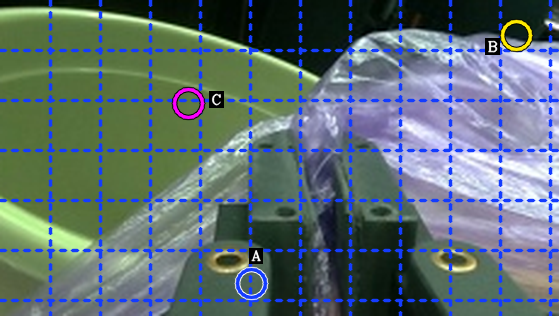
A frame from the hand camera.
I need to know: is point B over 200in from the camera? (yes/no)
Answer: no
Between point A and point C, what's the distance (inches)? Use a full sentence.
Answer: The distance from point A to point C is 10.2in.
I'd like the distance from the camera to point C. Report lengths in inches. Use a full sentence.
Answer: Point C has a depth from the camera of 12.4in.
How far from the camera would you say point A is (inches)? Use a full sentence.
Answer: From the viewpoint of this photo, point A is 2.6in away.
